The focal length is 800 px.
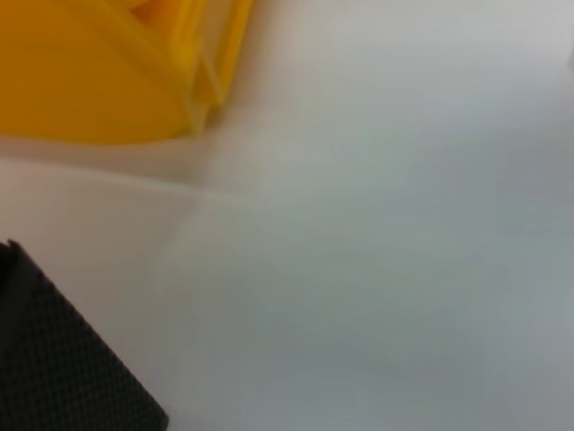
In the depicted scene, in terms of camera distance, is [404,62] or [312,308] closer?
[312,308]

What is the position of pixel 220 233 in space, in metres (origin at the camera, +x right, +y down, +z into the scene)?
(-0.023, 0.006, 0.272)

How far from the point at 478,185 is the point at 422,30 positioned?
0.070 meters

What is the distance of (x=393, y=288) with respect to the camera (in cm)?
25.4

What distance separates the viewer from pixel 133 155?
0.956 feet

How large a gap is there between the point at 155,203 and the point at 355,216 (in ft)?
0.232

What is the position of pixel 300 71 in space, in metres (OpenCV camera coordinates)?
(0.005, -0.054, 0.302)

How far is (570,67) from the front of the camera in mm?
288

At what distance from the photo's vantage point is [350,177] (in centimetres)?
27.7

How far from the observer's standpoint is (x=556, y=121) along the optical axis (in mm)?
278

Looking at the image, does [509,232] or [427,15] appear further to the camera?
[427,15]

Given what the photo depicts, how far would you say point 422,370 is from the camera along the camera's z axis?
24.0 centimetres

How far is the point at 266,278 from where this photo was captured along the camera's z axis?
262 millimetres

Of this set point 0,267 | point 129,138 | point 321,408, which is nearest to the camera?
point 0,267

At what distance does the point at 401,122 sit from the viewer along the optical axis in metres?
0.285

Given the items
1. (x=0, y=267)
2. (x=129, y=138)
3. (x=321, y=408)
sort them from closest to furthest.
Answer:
(x=0, y=267) < (x=321, y=408) < (x=129, y=138)

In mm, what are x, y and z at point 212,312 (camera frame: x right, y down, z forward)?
(-24, 32, 258)

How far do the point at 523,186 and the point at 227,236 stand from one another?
0.327 ft

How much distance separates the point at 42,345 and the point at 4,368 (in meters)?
0.012

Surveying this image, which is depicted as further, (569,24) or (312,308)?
(569,24)

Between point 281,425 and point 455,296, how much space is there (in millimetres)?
67

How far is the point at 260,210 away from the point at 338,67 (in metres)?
0.066

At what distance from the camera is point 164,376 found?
0.249m
